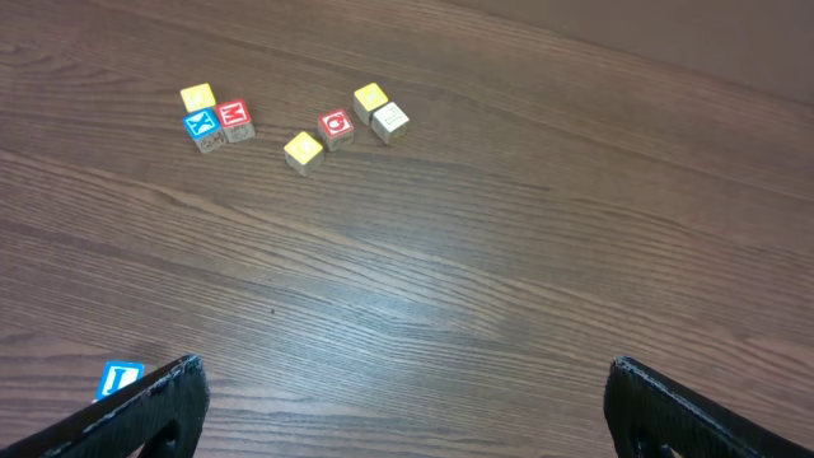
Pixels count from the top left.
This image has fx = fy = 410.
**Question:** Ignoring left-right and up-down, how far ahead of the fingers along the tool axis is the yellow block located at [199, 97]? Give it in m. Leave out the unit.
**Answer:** 0.383

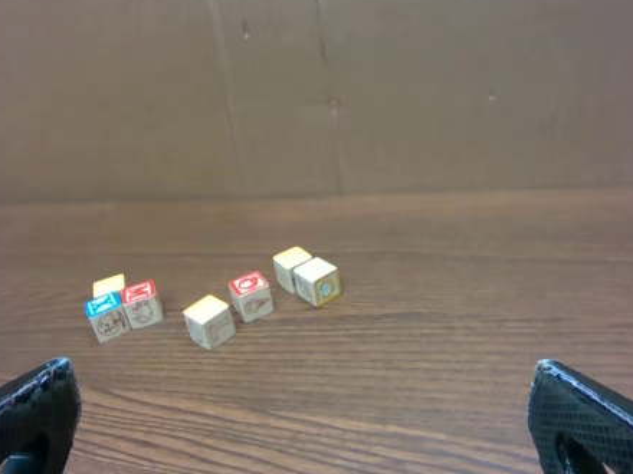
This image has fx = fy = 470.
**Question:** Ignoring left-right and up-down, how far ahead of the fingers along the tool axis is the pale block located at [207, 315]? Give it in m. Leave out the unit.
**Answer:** 0.250

